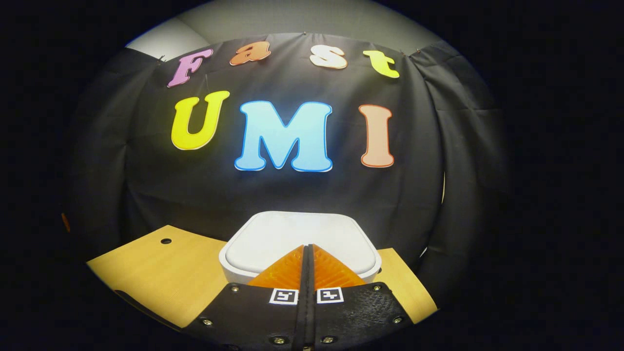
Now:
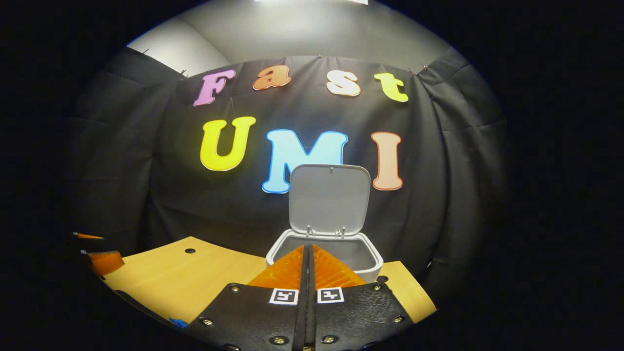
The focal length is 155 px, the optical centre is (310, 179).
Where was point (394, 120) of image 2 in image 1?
[384, 95]
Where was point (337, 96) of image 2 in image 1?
[321, 68]
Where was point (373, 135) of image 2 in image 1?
[361, 107]
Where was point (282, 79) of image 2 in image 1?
[261, 53]
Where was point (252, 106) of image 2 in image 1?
[227, 80]
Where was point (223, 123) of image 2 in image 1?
[196, 99]
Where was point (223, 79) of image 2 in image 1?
[200, 58]
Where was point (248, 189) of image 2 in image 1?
[221, 169]
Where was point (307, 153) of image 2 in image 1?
[285, 125]
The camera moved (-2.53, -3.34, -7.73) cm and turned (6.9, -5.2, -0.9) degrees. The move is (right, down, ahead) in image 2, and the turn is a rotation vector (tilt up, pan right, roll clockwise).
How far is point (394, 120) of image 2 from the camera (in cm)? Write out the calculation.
Match in image 1: (384, 95)
Lens distortion: too large to triangulate
Depth ≈ 63.6 cm
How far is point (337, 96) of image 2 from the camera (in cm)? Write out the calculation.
Match in image 1: (321, 68)
Lens distortion: too large to triangulate
Depth ≈ 64.6 cm
